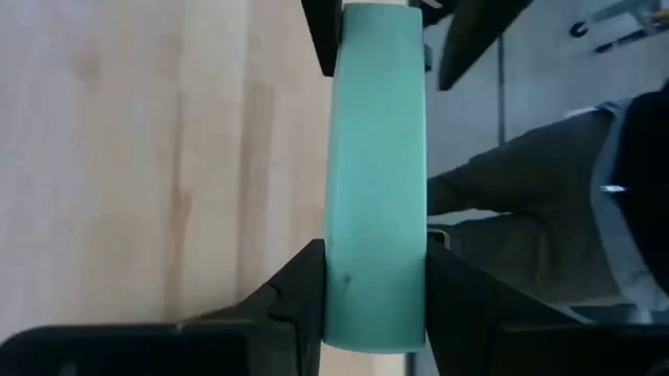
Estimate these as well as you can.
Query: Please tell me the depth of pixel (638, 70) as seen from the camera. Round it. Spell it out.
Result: two hundred seventy centimetres
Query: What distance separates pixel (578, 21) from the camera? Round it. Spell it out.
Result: two hundred fifty centimetres
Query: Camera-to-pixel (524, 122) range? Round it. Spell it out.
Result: two hundred nine centimetres
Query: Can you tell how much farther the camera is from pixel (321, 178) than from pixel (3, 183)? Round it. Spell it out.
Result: eleven centimetres
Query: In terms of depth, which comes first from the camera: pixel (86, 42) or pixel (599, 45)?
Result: pixel (86, 42)
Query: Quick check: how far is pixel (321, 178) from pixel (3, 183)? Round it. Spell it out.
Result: twenty centimetres
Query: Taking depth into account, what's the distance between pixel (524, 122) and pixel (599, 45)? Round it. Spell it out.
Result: one hundred twenty-one centimetres
